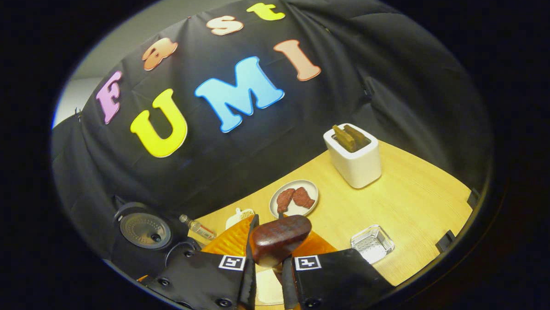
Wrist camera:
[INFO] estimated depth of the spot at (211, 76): 21.7 inches.
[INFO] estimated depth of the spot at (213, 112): 24.1 inches.
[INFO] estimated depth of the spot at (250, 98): 24.8 inches.
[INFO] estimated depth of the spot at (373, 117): 28.5 inches.
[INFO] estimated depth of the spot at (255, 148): 28.0 inches.
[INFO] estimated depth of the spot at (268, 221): 20.7 inches.
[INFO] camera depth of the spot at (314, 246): 3.3 inches.
